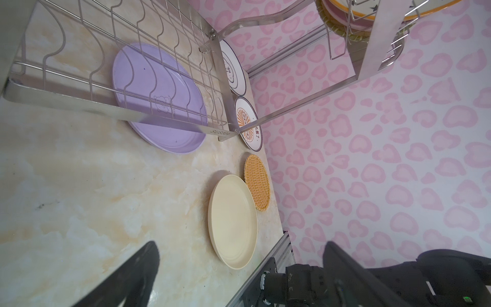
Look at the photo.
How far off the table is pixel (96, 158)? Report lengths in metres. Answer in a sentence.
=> It's 0.000 m up.
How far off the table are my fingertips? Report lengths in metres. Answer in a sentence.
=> I'd estimate 0.202 m.
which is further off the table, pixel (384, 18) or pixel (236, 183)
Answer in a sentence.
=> It's pixel (384, 18).
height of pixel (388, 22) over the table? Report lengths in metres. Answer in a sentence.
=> It's 0.346 m up.
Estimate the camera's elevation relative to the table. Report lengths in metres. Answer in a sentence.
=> The camera is at 0.261 m.
